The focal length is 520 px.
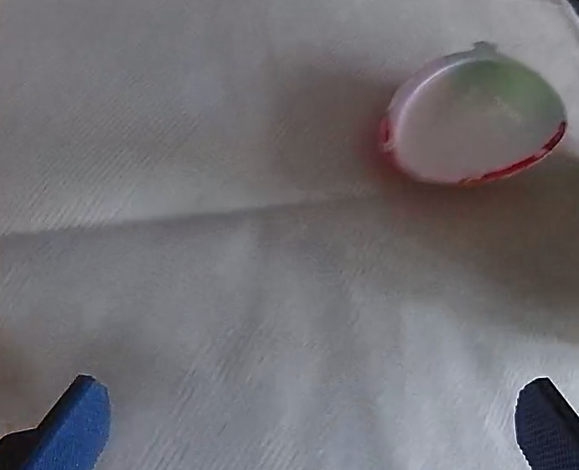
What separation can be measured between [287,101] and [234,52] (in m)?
0.030

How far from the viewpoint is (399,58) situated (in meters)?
0.199

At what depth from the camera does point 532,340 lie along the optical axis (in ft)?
0.505

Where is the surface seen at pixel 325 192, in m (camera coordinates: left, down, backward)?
(-0.011, -0.014, -0.163)

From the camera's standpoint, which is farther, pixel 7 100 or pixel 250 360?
pixel 7 100

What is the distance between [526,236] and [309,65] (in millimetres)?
102

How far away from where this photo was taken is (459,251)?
163 mm

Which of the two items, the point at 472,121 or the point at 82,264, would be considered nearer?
the point at 82,264

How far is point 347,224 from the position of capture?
159 mm

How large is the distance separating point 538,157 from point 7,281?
0.539ft

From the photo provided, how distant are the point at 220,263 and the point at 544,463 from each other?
0.326 feet

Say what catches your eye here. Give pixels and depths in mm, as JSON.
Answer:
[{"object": "cup", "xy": [472, 118], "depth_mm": 167}, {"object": "cloth", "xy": [241, 135], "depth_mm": 167}]

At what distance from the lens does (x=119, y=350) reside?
0.129 metres

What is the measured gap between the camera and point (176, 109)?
0.167 metres

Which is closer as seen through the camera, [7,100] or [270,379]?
[270,379]

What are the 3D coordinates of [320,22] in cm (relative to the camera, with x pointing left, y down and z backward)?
(-1.2, -8.8, -20.0)

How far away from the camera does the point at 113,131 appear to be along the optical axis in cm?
15.8

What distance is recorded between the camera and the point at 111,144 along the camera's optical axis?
0.156 meters
